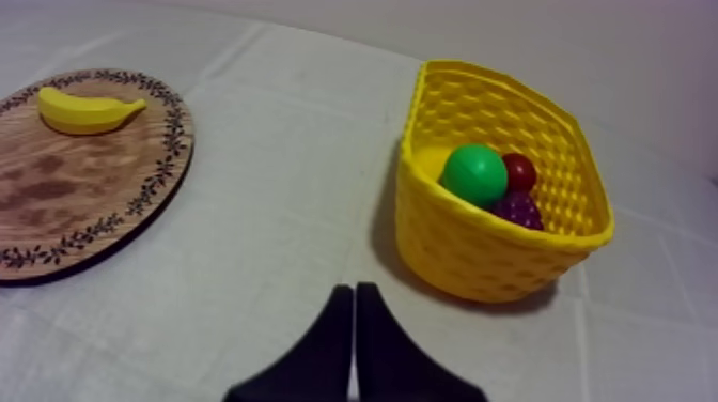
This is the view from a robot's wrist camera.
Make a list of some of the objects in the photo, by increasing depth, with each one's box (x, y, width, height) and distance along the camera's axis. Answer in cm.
yellow basket: [395, 60, 219, 243]; 26.9 cm
round wooden board: [0, 69, 193, 214]; 29.2 cm
yellow toy banana: [38, 87, 108, 48]; 32.9 cm
purple grape bunch: [491, 191, 53, 40]; 34.7 cm
green ball: [440, 144, 68, 64]; 36.4 cm
red ball: [502, 153, 35, 39]; 40.1 cm

